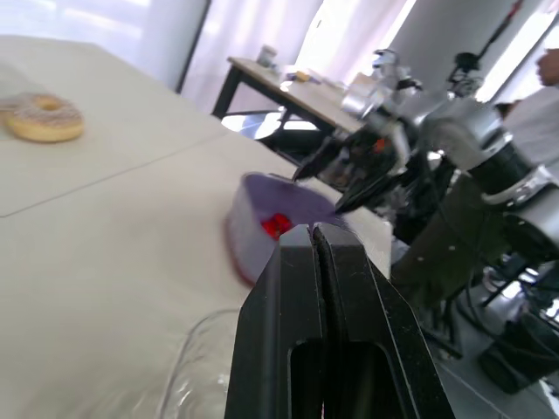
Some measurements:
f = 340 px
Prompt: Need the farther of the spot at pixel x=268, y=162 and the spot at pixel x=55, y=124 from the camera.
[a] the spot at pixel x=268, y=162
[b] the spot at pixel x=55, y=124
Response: a

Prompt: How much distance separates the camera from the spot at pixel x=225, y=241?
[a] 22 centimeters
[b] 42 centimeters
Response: b

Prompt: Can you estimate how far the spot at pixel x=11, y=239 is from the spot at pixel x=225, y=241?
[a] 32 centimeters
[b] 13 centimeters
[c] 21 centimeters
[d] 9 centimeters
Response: c

